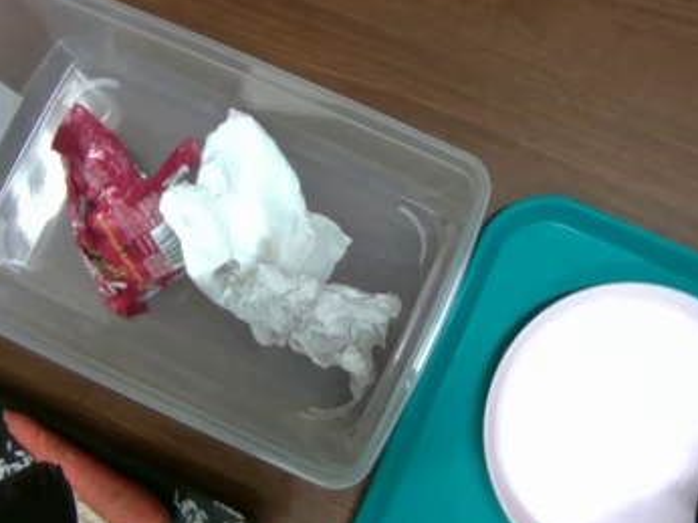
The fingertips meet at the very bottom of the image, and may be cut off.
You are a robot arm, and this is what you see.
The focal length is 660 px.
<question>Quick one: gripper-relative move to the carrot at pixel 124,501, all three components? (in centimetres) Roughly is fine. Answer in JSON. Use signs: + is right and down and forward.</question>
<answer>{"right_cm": -16, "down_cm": 23, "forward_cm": 22}</answer>
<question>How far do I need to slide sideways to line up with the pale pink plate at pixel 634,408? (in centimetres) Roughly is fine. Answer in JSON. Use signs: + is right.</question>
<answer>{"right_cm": 16}</answer>
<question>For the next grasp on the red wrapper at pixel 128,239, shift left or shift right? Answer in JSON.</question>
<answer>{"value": "left"}</answer>
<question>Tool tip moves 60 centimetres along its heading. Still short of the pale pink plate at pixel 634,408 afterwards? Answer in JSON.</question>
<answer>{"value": false}</answer>
